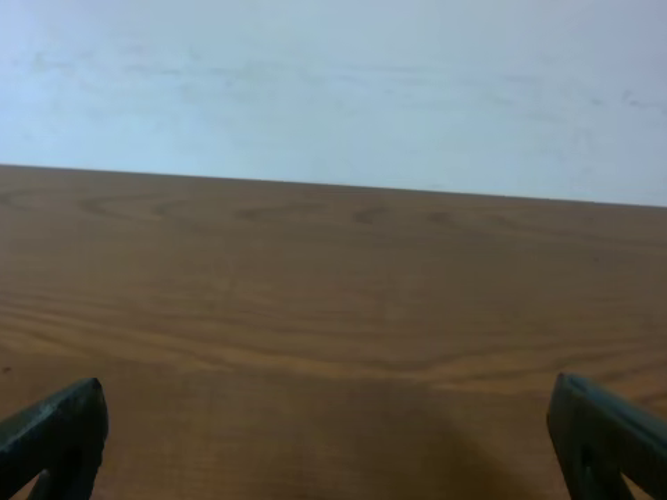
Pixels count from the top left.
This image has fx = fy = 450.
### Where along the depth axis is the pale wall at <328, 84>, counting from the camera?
53.8 centimetres

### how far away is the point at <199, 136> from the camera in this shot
57.9 centimetres

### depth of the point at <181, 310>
37.5 centimetres

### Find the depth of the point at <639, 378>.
33.7 centimetres

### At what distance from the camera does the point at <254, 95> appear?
54.8 centimetres

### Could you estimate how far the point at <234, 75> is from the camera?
53.8 centimetres

